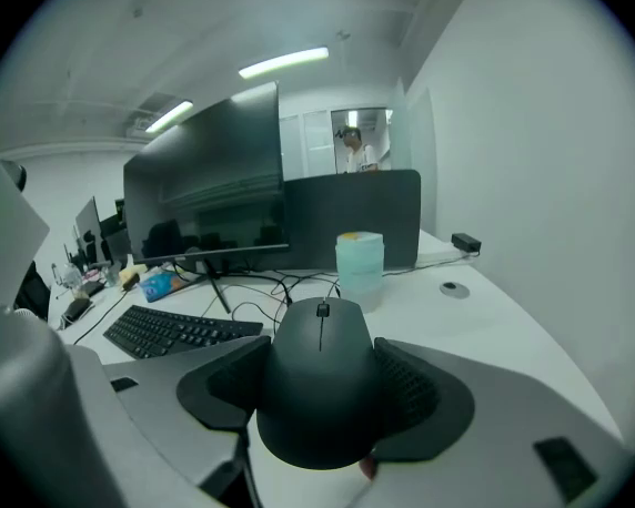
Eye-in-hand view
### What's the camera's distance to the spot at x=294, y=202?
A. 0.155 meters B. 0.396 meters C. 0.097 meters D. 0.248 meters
B

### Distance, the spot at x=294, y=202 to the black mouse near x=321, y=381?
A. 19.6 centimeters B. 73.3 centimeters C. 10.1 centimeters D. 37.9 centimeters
D

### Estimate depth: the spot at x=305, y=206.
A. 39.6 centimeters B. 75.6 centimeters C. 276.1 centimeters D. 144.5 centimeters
A

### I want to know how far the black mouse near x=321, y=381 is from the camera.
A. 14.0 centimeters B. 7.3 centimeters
B

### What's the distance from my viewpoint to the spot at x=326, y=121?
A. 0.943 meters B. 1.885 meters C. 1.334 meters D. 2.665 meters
D

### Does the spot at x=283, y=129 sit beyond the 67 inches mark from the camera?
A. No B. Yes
B

